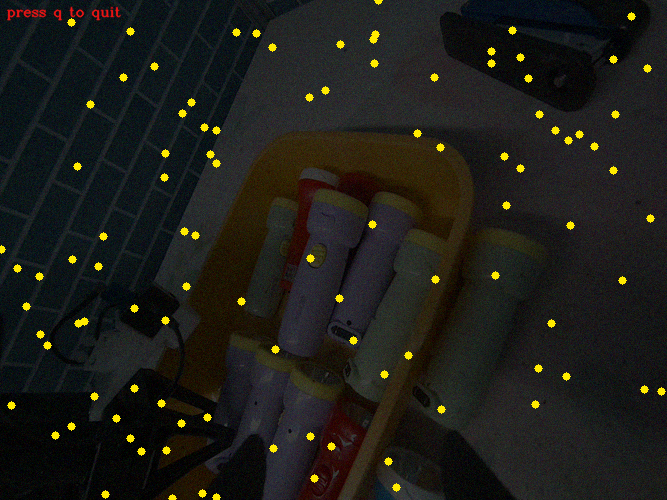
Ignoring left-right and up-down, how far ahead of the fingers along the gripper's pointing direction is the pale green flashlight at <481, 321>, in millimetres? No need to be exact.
92 mm.
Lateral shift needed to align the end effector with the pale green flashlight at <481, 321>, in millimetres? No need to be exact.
Right 84 mm.
